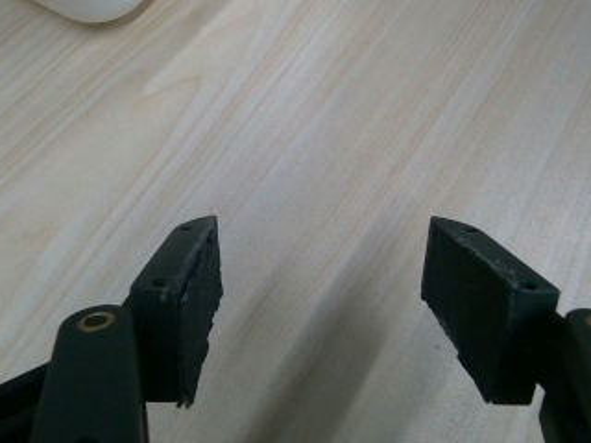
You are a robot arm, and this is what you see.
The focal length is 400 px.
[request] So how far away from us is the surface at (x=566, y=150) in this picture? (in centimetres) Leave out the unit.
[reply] 14.8
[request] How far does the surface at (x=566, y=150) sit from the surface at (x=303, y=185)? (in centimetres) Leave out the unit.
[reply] 9.7
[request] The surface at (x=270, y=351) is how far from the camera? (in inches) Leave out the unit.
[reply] 4.9
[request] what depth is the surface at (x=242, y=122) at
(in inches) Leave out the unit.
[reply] 6.0
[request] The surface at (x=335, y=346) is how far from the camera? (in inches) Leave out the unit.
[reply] 4.9
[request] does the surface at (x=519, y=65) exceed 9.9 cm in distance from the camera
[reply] yes
